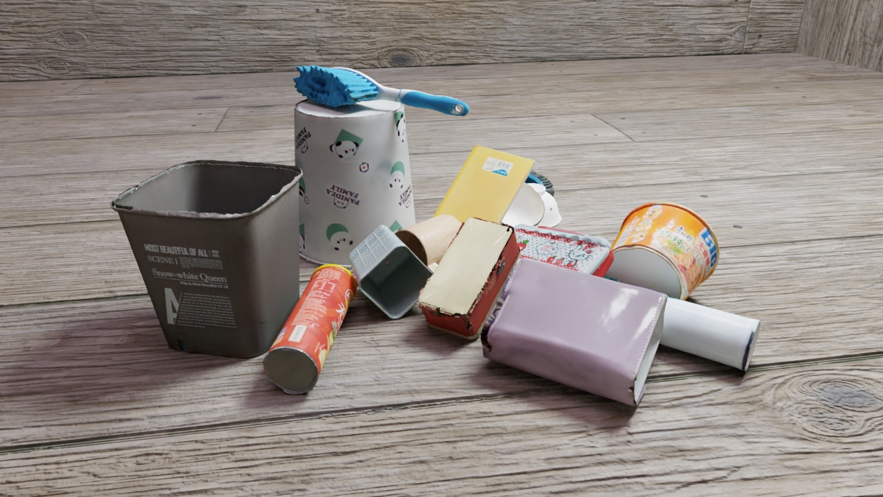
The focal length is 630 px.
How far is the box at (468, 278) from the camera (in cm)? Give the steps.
Edge pixels: (495, 222), (441, 330)
Real size across the view ≈ 17.1 cm
Apparent size = √((495 − 441)² + (330 − 222)²) = 121 px
Distance = focal length × real size ÷ apparent size = 630 × 17.1 ÷ 121 = 89.0 cm
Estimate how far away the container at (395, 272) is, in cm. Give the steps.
Edge pixels: (358, 244), (416, 303)
Real size across the view ≈ 12.3 cm
Apparent size = √((416 − 358)² + (303 − 244)²) = 83 px
Distance = focal length × real size ÷ apparent size = 630 × 12.3 ÷ 83 = 93.4 cm
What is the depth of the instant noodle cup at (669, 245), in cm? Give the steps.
Edge pixels: (617, 233), (717, 264)
Real size across the view ≈ 15.1 cm
Apparent size = √((717 − 617)² + (264 − 233)²) = 105 px
Distance = focal length × real size ÷ apparent size = 630 × 15.1 ÷ 105 = 90.6 cm
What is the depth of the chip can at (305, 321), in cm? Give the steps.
Edge pixels: (347, 268), (278, 388)
Real size across the view ≈ 18.4 cm
Apparent size = √((347 − 278)² + (388 − 268)²) = 138 px
Distance = focal length × real size ÷ apparent size = 630 × 18.4 ÷ 138 = 84.0 cm
